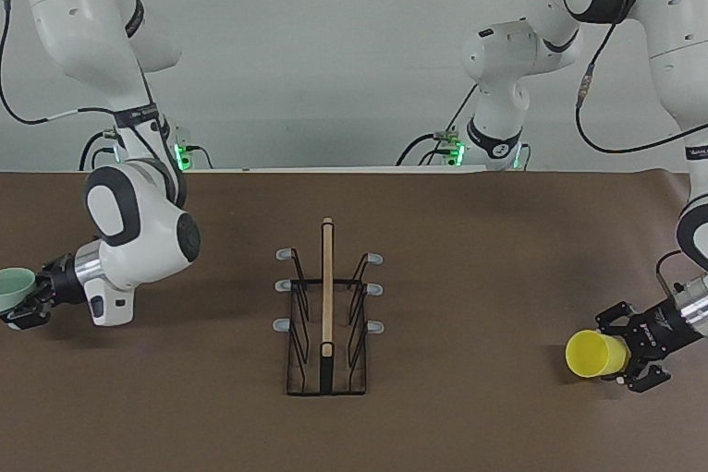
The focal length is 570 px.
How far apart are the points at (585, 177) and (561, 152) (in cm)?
89.6
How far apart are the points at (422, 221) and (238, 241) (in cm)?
38.1
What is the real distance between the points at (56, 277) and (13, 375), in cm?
23.0
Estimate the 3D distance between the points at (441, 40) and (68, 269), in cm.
131.8
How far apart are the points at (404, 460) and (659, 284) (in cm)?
62.1
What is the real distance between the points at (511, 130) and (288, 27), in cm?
74.2
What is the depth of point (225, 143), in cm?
196.1
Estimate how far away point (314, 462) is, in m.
0.876
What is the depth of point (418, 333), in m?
1.013
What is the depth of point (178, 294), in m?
1.054
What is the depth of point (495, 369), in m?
0.975
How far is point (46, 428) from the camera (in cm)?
89.9
